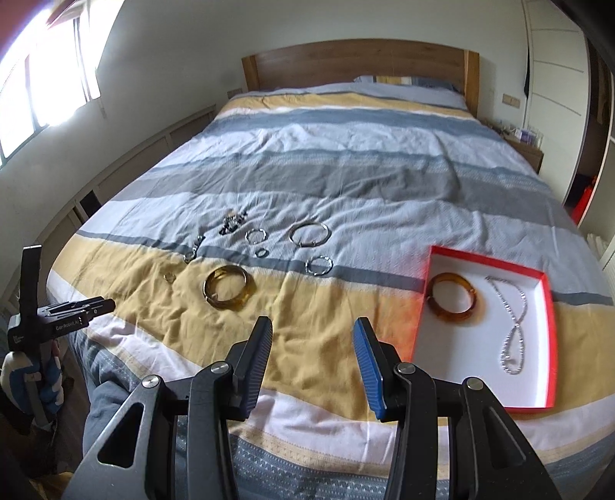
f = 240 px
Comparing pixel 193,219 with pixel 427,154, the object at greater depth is pixel 427,154.
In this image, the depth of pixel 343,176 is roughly 52.8 cm.
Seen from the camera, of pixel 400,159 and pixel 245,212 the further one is pixel 400,159.
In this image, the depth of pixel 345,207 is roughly 44.6 cm.
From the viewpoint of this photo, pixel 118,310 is 33.4 cm away.
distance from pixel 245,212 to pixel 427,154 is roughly 52.9 cm
